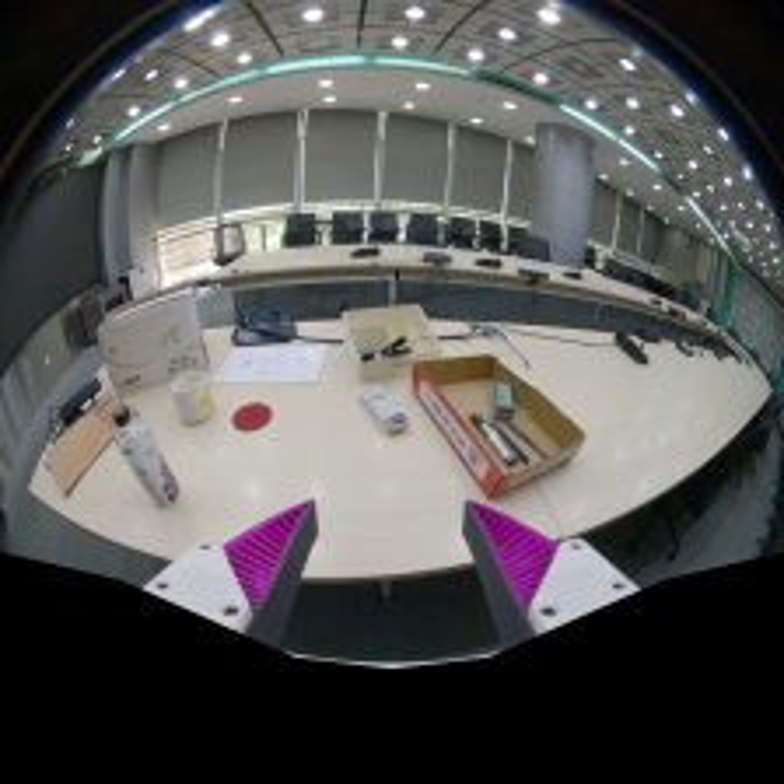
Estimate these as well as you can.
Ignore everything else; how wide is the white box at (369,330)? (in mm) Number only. 217
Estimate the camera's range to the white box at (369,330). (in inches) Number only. 30.7
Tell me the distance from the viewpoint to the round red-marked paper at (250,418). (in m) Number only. 0.600
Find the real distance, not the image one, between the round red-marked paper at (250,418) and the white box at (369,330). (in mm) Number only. 369
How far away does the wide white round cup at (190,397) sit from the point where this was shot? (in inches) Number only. 20.9
